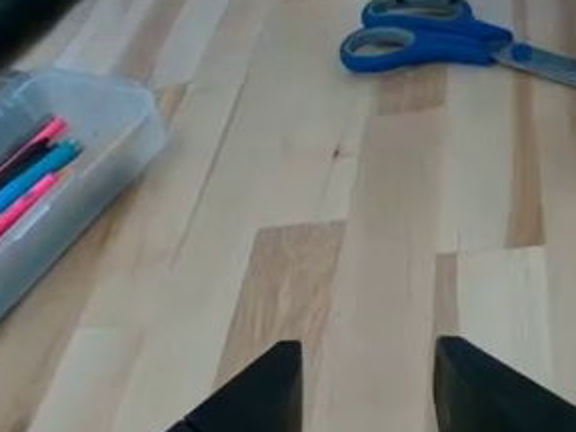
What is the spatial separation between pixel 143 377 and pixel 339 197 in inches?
4.95

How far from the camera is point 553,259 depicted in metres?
0.252

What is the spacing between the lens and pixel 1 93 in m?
0.458

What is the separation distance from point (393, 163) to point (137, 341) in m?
0.151

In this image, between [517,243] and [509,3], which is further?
[509,3]

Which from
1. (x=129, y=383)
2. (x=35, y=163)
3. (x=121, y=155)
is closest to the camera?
(x=129, y=383)

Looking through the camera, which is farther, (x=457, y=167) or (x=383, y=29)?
(x=383, y=29)

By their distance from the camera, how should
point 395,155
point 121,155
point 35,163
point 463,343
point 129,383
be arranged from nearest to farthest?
1. point 463,343
2. point 129,383
3. point 395,155
4. point 121,155
5. point 35,163

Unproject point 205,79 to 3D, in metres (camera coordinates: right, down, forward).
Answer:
(-0.056, -0.093, 0.452)

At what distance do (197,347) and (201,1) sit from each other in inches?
13.83

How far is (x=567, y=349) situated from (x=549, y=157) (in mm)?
101

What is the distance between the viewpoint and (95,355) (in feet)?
1.003

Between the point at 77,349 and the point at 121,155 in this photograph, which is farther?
the point at 121,155

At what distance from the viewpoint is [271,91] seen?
1.348 ft

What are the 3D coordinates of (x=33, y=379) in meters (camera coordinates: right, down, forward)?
(-0.121, 0.078, 0.309)

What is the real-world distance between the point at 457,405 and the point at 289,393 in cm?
2.5

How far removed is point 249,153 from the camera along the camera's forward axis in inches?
14.74

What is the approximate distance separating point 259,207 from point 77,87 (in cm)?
17.9

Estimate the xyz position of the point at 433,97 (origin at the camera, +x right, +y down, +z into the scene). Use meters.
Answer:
(0.078, -0.064, 0.350)

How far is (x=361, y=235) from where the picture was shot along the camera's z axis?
299 millimetres

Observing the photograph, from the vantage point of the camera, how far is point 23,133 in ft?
1.495

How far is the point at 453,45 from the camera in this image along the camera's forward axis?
36.0 centimetres

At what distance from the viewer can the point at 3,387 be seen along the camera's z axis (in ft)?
1.027
